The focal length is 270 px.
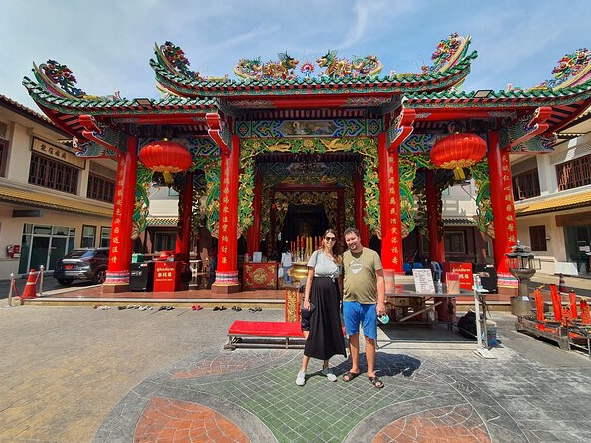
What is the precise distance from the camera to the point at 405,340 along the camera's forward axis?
4694 millimetres

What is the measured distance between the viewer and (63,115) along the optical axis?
27.2 ft

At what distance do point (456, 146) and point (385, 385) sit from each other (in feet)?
21.3

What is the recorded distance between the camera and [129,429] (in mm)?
2297

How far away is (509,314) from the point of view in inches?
260

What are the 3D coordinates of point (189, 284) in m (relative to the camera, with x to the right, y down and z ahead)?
(-3.83, 2.26, 9.53)

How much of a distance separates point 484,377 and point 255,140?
7.79 metres

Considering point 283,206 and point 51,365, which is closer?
point 51,365

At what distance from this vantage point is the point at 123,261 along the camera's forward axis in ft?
27.0

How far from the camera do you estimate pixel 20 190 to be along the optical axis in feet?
40.9

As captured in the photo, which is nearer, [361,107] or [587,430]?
[587,430]

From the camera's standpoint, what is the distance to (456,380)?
10.5ft

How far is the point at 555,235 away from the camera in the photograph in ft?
47.4

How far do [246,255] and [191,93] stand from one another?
20.0ft

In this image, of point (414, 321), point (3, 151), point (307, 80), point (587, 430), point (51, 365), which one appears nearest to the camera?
point (587, 430)

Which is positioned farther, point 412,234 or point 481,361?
point 412,234

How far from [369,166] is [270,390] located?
6.88 meters

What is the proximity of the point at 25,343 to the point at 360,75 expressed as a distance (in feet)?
32.1

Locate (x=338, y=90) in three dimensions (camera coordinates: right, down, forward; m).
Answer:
(1.18, -3.63, 7.39)

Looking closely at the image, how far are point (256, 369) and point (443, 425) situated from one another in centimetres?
214

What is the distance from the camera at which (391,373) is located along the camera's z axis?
3.39 meters

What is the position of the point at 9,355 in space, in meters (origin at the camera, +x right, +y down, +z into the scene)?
(-4.22, 1.97, 3.89)

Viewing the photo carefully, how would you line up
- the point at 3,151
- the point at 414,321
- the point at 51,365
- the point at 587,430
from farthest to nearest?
the point at 3,151 > the point at 414,321 > the point at 51,365 > the point at 587,430
